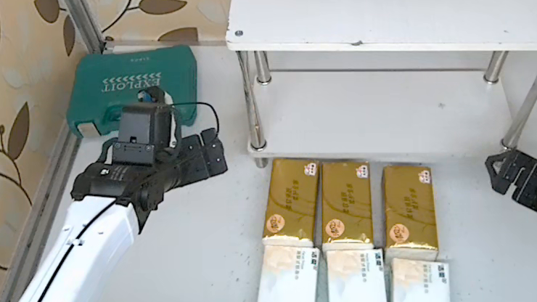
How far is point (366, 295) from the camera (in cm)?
82.4
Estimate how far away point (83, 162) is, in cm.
105.0
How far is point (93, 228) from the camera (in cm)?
52.3
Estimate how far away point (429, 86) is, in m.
1.07
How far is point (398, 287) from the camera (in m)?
0.83
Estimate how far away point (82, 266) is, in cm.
48.7
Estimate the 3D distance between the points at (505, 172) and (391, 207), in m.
0.22
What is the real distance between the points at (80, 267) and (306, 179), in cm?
48.9
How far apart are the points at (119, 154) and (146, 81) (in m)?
0.49
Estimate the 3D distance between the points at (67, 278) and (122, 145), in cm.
18.6
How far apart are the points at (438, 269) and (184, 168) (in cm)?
42.8
